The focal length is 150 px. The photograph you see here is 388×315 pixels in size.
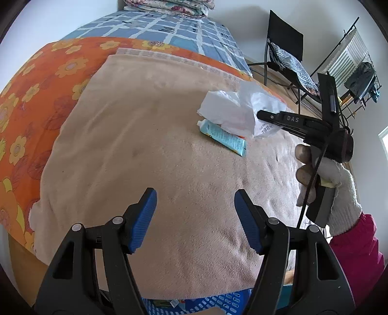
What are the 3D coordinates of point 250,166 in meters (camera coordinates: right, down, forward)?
(0.107, 0.027, 0.272)

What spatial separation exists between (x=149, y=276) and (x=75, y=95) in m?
0.351

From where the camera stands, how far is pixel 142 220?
3.29 inches

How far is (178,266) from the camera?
15.8 cm

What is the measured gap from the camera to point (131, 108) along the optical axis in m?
0.238

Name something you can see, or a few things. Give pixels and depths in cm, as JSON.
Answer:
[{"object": "beige blanket", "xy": [146, 150], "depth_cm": 21.4}]

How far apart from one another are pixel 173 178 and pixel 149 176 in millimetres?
36

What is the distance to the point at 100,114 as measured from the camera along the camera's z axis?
0.212 metres

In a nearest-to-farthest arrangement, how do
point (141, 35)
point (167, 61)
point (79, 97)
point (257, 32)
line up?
1. point (79, 97)
2. point (167, 61)
3. point (141, 35)
4. point (257, 32)

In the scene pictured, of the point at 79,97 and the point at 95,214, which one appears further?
the point at 79,97

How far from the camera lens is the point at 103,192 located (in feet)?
0.547

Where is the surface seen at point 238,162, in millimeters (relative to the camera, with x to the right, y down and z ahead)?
(81, 18, 266)

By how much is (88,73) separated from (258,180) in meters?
0.456

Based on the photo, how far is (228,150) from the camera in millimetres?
270

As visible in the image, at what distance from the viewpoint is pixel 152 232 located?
169 millimetres

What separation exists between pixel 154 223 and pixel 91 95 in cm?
25.3

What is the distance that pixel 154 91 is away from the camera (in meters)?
0.273

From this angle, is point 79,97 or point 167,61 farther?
point 167,61
